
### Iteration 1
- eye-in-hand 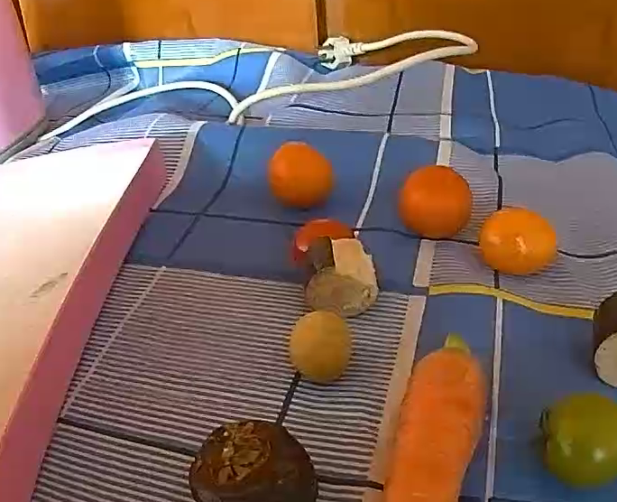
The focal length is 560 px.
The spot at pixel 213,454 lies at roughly 0.168 m from the camera.

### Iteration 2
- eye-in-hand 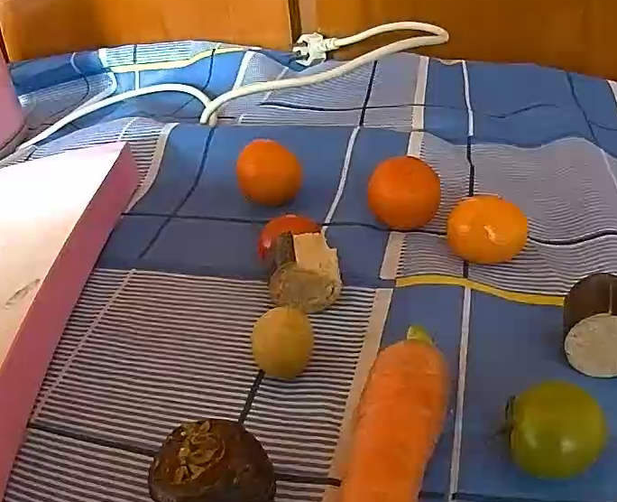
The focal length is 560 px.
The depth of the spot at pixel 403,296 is 0.247 m.
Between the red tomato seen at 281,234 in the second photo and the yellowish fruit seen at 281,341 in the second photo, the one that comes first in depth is the yellowish fruit.

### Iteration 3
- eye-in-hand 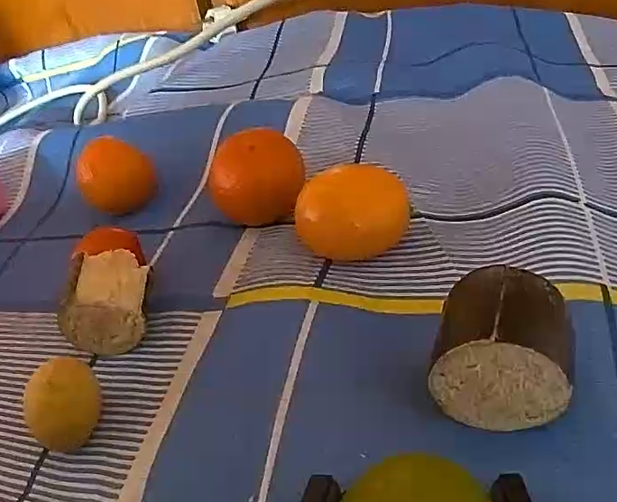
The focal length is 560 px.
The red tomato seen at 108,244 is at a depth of 0.199 m.
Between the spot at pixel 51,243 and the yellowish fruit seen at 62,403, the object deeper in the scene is the spot at pixel 51,243.
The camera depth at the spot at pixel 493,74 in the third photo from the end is 0.472 m.

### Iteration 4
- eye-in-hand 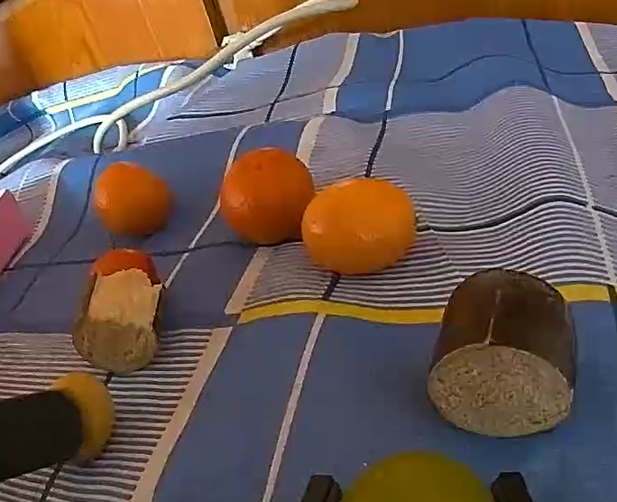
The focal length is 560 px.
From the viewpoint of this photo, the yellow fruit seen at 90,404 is 0.157 m away.
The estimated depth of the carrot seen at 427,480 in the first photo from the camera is 0.153 m.
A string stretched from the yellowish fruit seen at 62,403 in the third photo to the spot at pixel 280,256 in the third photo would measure 0.094 m.
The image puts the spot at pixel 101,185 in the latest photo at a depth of 0.260 m.
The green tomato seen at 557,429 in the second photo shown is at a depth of 0.152 m.
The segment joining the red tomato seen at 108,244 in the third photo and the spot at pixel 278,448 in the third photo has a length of 0.106 m.
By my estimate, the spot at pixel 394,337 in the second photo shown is 0.225 m from the camera.
